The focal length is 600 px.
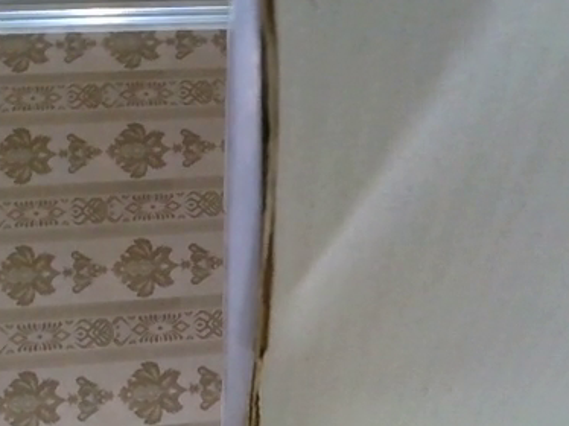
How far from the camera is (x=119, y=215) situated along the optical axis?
680mm

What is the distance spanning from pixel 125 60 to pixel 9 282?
0.301 meters

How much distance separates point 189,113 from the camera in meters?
0.726

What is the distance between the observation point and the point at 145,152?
70.3 cm

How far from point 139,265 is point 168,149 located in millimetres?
144

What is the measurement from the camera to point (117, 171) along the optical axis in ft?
2.268

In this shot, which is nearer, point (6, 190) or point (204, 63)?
point (6, 190)

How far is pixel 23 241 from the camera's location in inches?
25.59

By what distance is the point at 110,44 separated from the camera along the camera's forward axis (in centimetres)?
72.6

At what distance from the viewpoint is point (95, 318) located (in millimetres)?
646

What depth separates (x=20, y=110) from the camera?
684 mm

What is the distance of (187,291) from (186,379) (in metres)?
0.099

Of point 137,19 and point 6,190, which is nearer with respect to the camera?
point 6,190

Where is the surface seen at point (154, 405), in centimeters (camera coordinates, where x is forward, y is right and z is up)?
(63.7, -14.4, -21.3)

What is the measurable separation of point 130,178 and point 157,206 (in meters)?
0.046

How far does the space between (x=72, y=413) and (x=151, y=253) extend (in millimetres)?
197

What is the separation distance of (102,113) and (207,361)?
0.319 m

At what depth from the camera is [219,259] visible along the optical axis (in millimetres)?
691

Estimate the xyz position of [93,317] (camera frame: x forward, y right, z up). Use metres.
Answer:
(0.646, -0.215, -0.117)

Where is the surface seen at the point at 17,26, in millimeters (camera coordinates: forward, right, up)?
(697, -322, 225)
